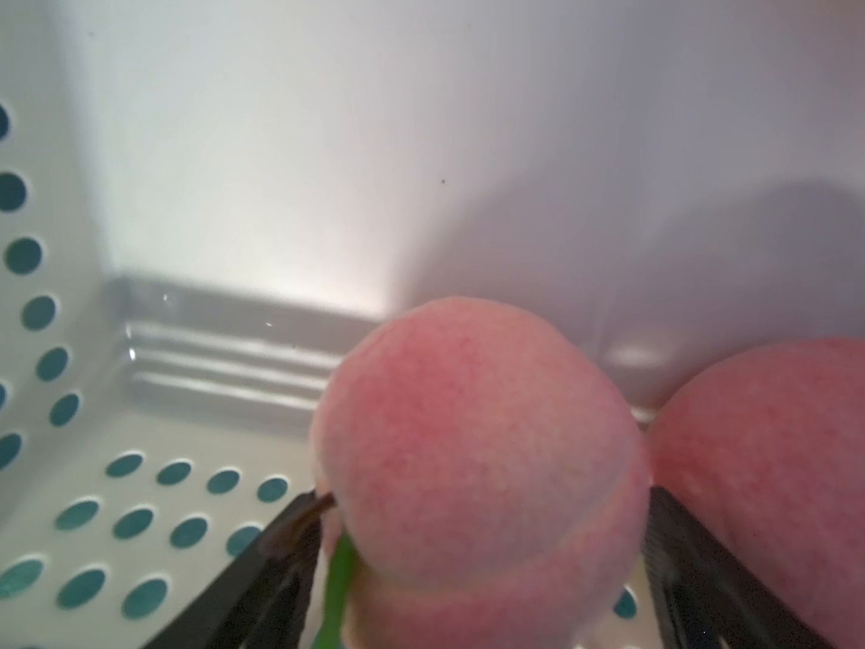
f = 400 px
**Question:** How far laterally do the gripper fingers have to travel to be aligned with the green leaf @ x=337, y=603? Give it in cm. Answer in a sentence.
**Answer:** The arm's lateral step to align the jaws with the green leaf @ x=337, y=603 is 2.8 centimeters to the left.

